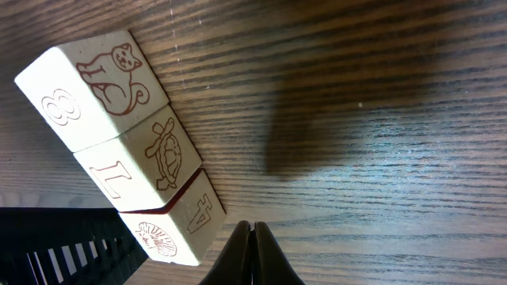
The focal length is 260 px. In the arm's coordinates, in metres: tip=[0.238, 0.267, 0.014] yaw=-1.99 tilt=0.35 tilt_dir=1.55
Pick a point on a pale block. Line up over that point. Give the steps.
Pale block: pixel (90, 86)
Spot straight below the gripper: (268, 192)
Gap right in the image ≈ -0.052 m
Gap up in the image ≈ 0.052 m
Image right, in the arm's axes = (cos(yaw), sin(yaw)) = (cos(-1.99), sin(-1.99)) = (-0.407, -0.913)
Image up, in the arm's axes = (-sin(yaw), cos(yaw)) = (0.913, -0.407)
Move = gap right × image right + gap up × image up = -0.052 × (-0.407, -0.913) + 0.052 × (0.913, -0.407) = (0.069, 0.026) m
Goal = tip + move = (0.238, 0.267) + (0.069, 0.026) = (0.307, 0.293) m
Distance to move = √(0.069² + 0.026²) = 0.074 m
Lined up before the move (within 0.02 m)? 0.074 ≥ 0.02, so no
